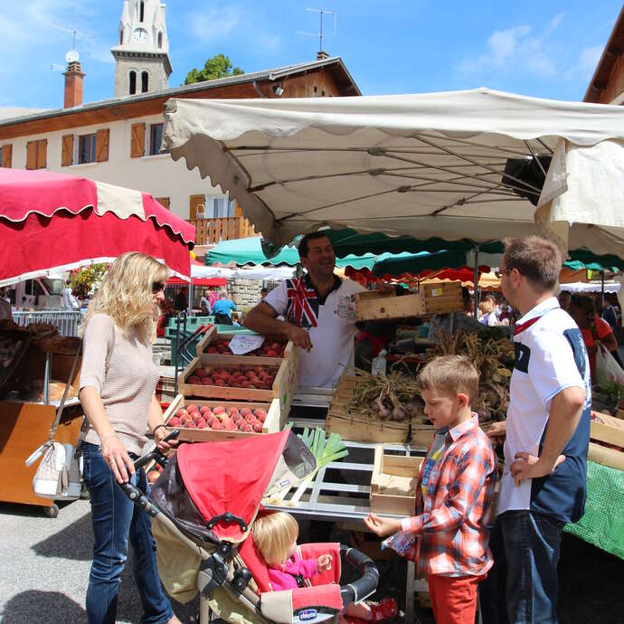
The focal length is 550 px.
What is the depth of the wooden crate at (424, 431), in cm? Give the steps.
Edges: (425, 418), (425, 450)
Physical size ≈ 18.8 cm
Apparent size = 450 − 418 = 32 px
Depth = focal length × physical size ÷ apparent size = 550 × 18.8 ÷ 32 = 323.1 cm
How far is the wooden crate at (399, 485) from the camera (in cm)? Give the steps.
Edges: (399, 454), (388, 515)
Physical size ≈ 31.2 cm
Apparent size = √((399 − 388)² + (515 − 454)²) = 62 px
Depth = focal length × physical size ÷ apparent size = 550 × 31.2 ÷ 62 = 276.8 cm
